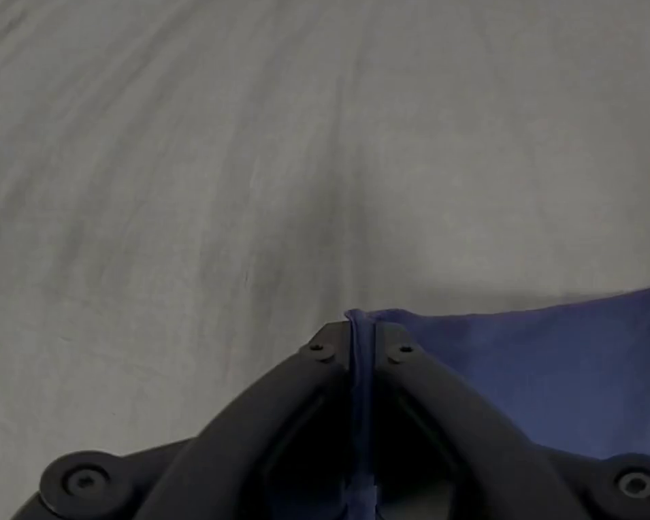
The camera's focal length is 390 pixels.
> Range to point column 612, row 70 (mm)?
301 mm
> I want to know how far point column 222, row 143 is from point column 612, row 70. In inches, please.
15.9 in
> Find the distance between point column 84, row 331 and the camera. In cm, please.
19.8 cm
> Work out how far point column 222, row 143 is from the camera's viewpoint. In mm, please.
253 mm
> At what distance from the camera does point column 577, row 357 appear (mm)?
176 mm
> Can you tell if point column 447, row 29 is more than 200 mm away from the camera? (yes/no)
yes
